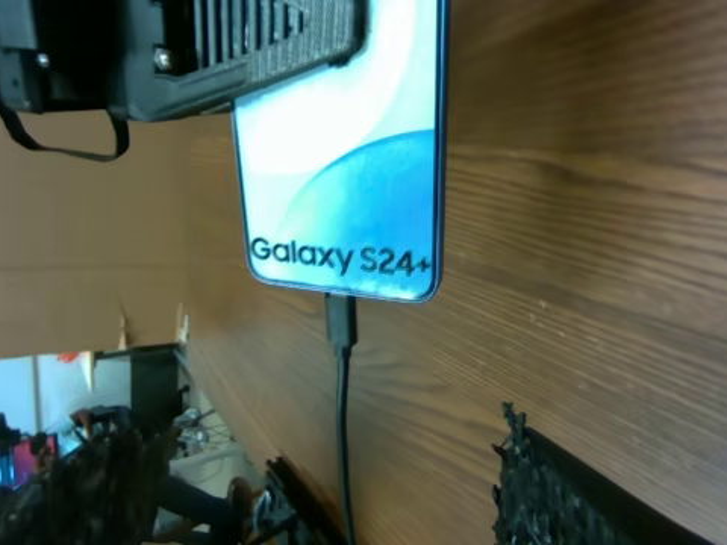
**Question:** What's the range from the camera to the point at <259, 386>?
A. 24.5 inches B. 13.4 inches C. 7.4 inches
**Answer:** A

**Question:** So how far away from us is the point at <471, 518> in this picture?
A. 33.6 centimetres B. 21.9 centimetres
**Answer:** A

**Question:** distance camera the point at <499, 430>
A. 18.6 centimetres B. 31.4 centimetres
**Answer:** B

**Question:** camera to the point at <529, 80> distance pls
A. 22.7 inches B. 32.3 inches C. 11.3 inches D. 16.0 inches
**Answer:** C

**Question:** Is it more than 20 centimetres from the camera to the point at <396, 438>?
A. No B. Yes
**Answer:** B

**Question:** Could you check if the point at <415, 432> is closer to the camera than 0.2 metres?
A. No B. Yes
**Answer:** A

